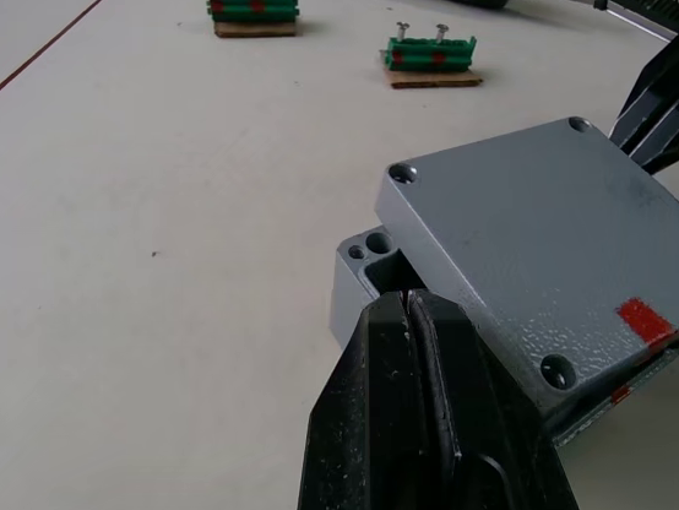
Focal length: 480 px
1. Guess how far the spot at 284,129 is from the lens.
Maybe 21.5cm.
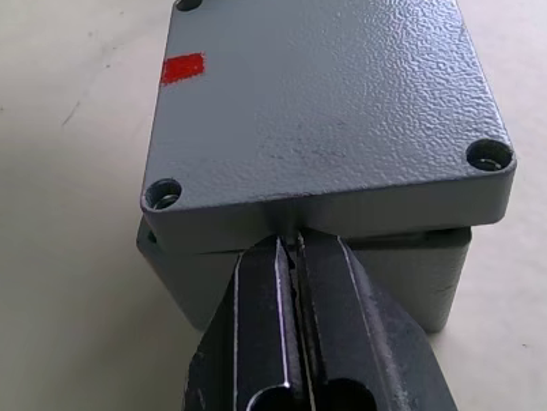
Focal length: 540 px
2. Guess how far the spot at 233,176 is from the lens.
Maybe 9.8cm.
